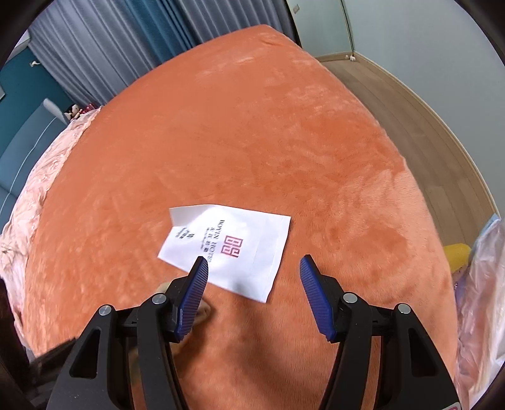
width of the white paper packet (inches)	2.6
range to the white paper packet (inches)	6.0
